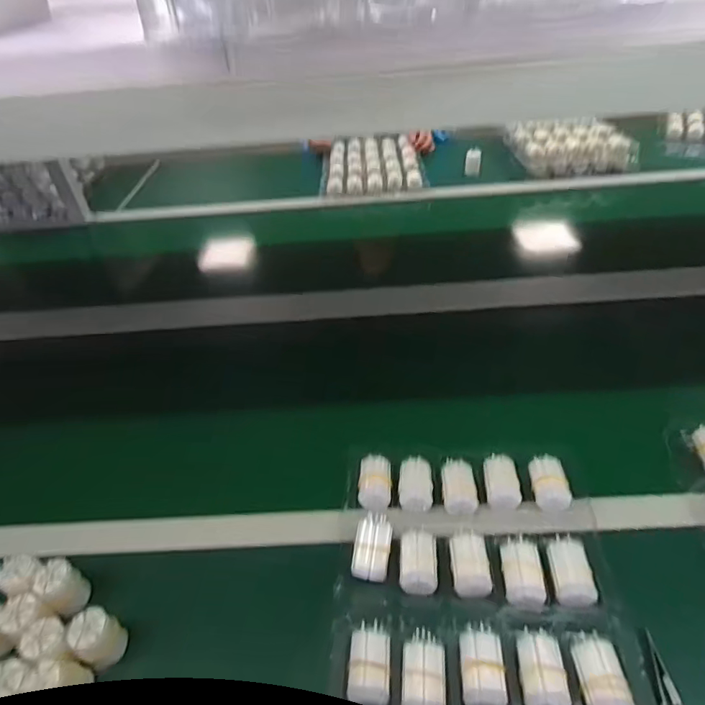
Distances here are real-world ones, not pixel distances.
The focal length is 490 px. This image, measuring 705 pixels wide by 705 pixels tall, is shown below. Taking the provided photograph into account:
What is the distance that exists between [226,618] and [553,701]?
36.5cm

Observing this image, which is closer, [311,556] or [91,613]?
[91,613]

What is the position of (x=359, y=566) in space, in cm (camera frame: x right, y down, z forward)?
(0.7, 23.3, 53.2)

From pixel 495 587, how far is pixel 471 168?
1197 mm

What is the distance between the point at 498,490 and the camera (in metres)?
0.59

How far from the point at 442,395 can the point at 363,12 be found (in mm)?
749

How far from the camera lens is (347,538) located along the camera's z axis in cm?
57.1

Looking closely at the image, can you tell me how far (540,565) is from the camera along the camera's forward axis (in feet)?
1.70

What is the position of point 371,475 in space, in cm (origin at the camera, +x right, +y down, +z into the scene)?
(2.4, 15.6, 62.1)

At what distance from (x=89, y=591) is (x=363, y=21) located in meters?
0.61

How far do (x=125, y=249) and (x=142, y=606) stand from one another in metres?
1.23

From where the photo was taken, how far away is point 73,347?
3.537 feet

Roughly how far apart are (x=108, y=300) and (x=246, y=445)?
942 mm

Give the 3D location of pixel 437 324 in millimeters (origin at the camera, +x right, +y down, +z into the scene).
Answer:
(160, -54, 926)

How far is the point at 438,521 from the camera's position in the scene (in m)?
0.58

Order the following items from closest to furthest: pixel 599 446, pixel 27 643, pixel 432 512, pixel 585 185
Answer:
pixel 27 643 < pixel 432 512 < pixel 599 446 < pixel 585 185

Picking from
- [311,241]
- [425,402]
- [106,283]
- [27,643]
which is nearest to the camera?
[27,643]

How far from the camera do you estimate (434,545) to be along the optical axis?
0.55 metres

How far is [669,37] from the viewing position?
0.30 meters

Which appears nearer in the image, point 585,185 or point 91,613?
point 91,613

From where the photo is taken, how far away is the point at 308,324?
0.90 meters

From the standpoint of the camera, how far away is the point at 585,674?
17.40 inches
